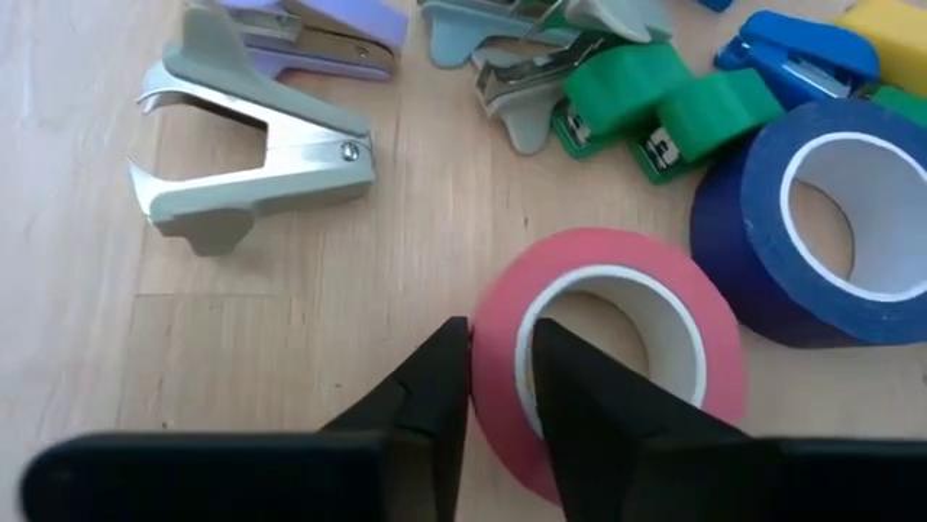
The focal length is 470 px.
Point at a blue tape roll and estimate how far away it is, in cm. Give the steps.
Location: (842, 145)
Endpoints: (808, 103), (808, 347)
Size in pixels = 347 - 103 = 244 px
Physical size ≈ 6.2 cm
Distance from the camera = focal length · physical size / size in pixels = 470 · 6.2 / 244 = 11.9 cm
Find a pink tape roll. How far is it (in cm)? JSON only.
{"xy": [610, 263], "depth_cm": 10.8}
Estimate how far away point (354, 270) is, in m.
0.125
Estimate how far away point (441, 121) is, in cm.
13.6
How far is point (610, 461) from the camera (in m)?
0.065
